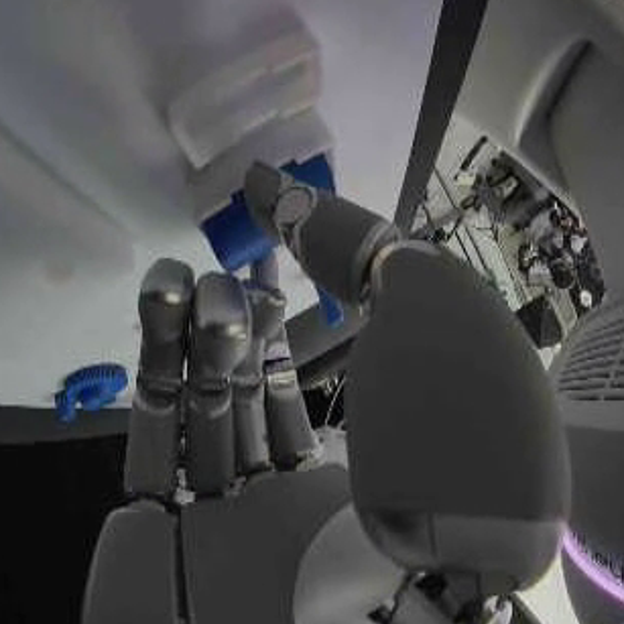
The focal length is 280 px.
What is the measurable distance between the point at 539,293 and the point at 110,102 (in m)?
3.521

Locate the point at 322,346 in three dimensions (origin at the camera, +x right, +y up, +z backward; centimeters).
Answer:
(2.4, -6.6, -64.8)

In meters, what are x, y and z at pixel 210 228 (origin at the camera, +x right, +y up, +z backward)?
(-0.045, 0.029, -0.112)

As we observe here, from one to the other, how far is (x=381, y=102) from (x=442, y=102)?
0.183 ft

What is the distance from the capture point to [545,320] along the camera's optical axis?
229.2cm

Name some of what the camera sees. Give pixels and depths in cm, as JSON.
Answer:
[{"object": "small white raised block", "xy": [246, 106], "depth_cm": 8.9}]

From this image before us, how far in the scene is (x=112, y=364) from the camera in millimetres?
207

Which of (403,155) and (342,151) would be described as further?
(403,155)

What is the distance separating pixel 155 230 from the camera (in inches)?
4.84

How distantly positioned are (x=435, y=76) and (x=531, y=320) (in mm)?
3302

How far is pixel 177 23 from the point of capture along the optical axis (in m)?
0.058

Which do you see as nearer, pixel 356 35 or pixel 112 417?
pixel 356 35

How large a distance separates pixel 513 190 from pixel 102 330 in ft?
9.120

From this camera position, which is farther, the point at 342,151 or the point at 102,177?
the point at 342,151

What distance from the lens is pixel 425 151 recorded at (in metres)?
0.180

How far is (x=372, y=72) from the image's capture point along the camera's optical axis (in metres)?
0.104

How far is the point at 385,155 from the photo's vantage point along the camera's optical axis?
159 millimetres

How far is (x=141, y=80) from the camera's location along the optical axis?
6.7 centimetres
